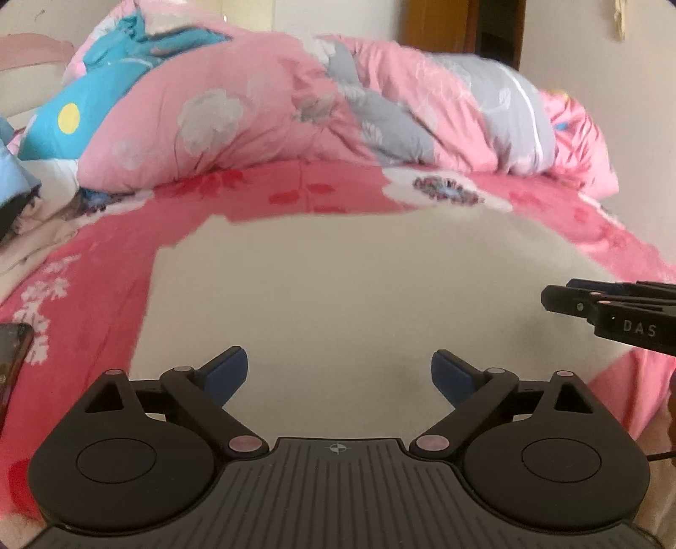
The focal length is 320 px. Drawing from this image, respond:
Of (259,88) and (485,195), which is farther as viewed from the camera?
(485,195)

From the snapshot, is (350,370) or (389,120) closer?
(350,370)

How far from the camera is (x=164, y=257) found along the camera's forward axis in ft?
0.78

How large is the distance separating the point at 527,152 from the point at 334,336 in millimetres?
686

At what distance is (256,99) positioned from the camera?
407mm

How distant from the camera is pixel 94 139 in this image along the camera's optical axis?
346 mm

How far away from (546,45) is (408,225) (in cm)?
201.8

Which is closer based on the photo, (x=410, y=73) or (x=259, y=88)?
(x=259, y=88)

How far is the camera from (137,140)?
1.163 feet

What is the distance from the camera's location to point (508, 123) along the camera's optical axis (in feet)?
1.78

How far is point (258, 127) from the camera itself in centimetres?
43.5

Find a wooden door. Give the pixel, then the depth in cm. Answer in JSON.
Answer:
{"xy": [439, 25], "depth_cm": 173.1}

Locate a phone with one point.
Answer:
(13,359)

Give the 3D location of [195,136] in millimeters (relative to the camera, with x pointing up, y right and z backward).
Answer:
(206, -203, -384)

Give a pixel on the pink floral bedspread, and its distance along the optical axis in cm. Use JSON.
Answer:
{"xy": [101, 262], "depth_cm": 27.1}

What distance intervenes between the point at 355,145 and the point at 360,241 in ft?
1.11

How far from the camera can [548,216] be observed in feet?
1.68

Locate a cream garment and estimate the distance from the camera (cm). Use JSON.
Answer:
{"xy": [347, 287], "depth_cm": 22.4}

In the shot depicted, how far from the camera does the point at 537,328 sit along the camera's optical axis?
0.667 feet

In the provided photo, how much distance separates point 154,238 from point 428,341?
0.31m

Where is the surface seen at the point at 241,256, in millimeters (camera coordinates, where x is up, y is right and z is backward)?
(20, -79, -250)
